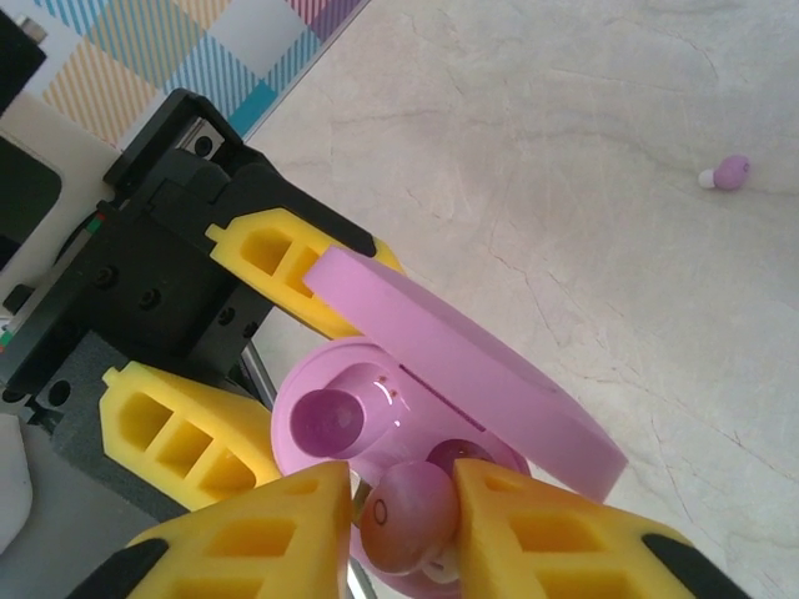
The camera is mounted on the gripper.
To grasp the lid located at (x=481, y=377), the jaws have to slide right.
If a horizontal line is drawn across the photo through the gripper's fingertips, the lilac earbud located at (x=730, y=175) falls above it.
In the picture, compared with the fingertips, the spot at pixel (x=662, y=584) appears lower.
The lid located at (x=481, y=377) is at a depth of 6.7 cm.
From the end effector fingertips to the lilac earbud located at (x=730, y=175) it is 31.2 cm.
